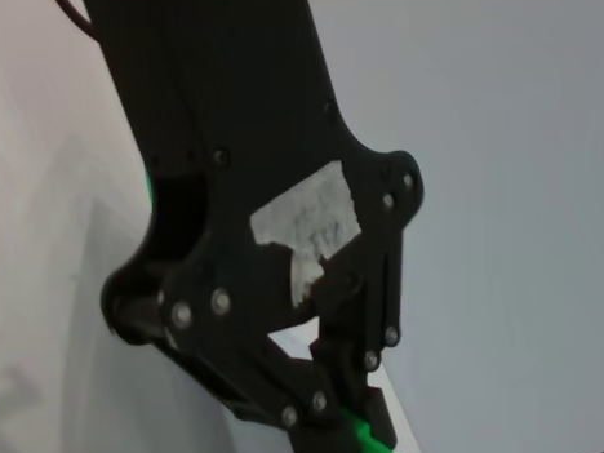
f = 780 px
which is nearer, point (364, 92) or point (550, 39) point (550, 39)
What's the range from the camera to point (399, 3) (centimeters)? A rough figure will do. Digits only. 52
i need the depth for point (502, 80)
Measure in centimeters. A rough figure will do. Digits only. 47
